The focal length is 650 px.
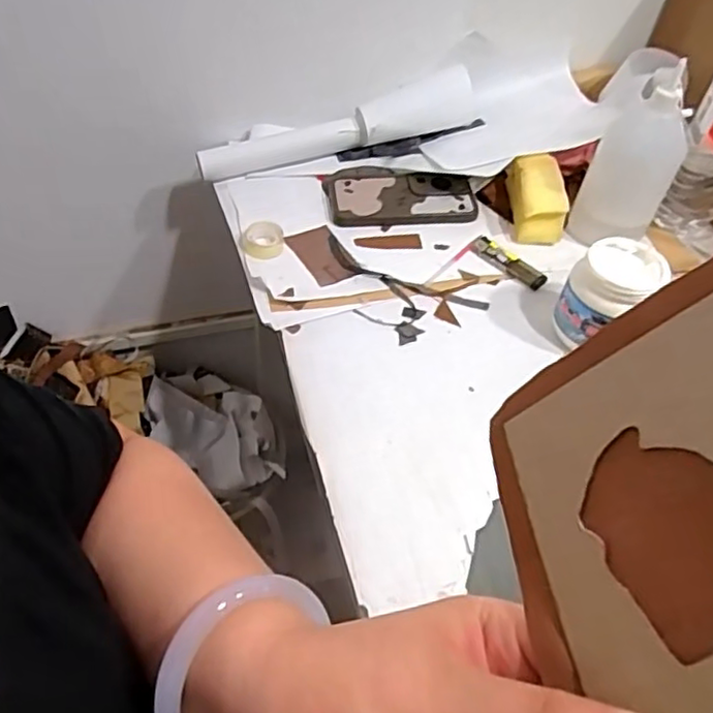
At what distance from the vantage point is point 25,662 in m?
0.241

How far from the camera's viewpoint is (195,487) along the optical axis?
38.5 cm

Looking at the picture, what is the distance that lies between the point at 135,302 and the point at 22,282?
16.7 cm

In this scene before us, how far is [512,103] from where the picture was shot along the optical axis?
83.5 centimetres

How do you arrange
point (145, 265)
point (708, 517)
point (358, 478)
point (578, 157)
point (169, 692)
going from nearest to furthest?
point (708, 517), point (169, 692), point (358, 478), point (578, 157), point (145, 265)

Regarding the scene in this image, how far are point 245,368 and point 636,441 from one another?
3.148 ft

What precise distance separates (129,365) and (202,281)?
17.4 centimetres

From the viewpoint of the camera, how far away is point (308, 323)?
2.072ft

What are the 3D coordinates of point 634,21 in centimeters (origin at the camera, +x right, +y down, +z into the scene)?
(35.5, -43.6, 84.6)

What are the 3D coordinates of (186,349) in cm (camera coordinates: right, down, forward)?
(-29.2, -1.6, 108.7)

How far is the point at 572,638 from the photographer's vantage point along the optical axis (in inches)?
8.77

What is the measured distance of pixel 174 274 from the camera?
0.961 meters

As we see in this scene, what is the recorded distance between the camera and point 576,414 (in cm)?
23.9

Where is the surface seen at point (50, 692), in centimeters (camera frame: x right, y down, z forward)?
(-11.6, 12.4, 24.6)

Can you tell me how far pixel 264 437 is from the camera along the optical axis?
104.0 centimetres

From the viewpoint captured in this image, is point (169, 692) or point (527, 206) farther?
point (527, 206)

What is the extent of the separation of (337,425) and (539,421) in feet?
1.054

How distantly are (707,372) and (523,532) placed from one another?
0.279ft

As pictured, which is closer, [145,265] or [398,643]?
[398,643]

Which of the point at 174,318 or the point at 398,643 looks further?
the point at 174,318

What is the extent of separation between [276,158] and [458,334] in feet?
1.079

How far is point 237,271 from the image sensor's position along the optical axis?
97.6 cm

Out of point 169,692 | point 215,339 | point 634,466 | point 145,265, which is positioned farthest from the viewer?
point 215,339
